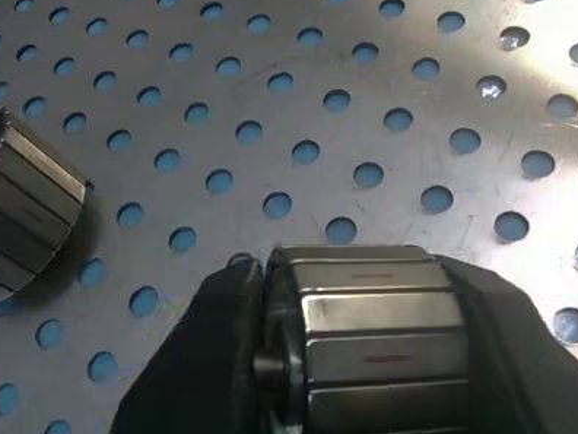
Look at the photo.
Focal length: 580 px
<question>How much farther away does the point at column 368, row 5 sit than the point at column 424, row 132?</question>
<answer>2.4 centimeters</answer>
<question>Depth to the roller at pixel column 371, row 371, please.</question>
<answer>7.3 centimeters</answer>
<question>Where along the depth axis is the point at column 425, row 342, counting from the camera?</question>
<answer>7.6 centimeters</answer>
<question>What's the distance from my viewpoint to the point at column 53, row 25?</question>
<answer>17.9 centimeters</answer>
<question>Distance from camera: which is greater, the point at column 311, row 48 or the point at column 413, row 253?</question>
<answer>the point at column 311, row 48</answer>
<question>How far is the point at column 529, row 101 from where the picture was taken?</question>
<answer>13.2 centimeters</answer>
